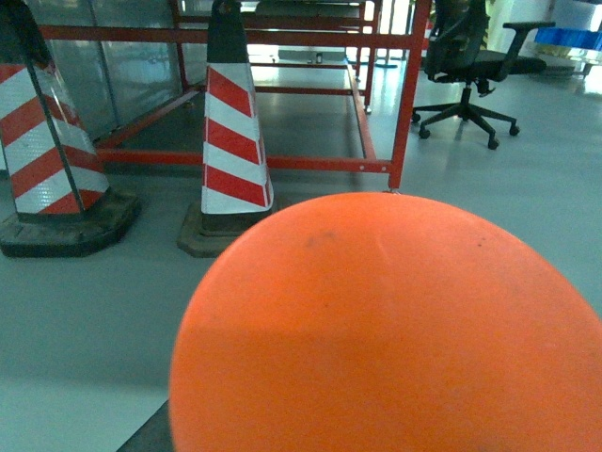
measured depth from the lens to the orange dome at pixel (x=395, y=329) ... 75 mm.
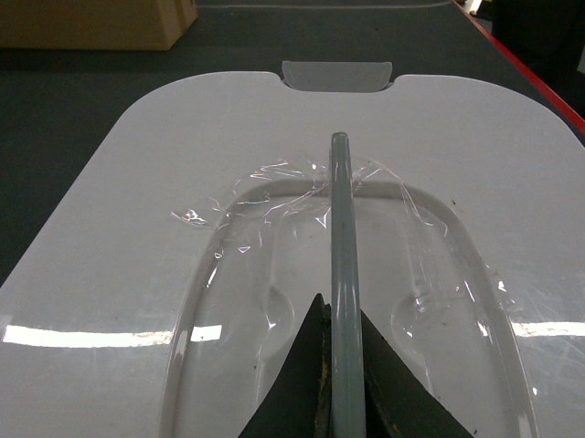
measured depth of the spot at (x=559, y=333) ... 109 mm.
